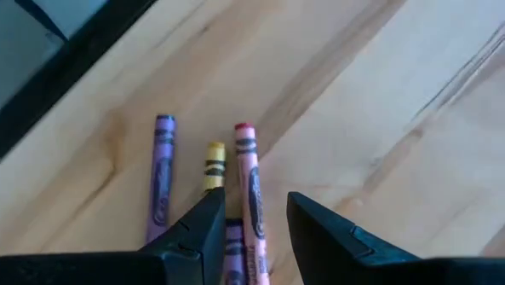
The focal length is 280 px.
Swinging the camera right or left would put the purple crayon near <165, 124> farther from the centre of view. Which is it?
right
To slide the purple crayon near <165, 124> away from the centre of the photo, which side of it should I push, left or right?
right
